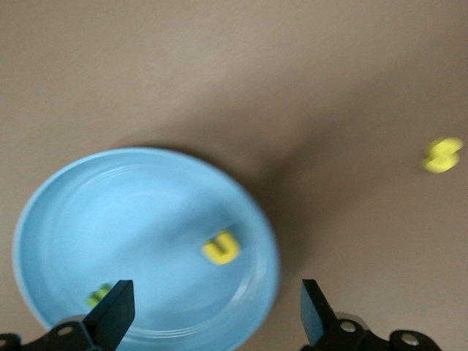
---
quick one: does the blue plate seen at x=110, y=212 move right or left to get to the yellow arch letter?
right
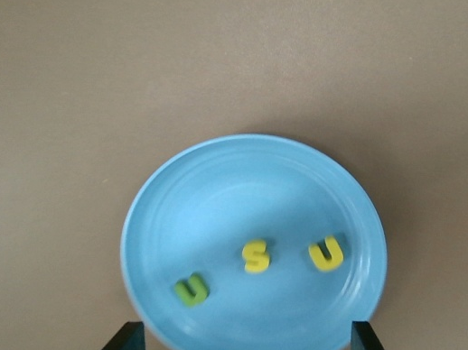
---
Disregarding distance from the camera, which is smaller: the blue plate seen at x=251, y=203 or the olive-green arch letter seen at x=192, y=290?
the olive-green arch letter
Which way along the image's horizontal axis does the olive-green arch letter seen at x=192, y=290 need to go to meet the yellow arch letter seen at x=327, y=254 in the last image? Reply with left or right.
right
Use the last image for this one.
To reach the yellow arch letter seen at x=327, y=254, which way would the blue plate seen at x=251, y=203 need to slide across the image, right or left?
right
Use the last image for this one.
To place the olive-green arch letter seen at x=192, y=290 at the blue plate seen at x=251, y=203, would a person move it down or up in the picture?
up
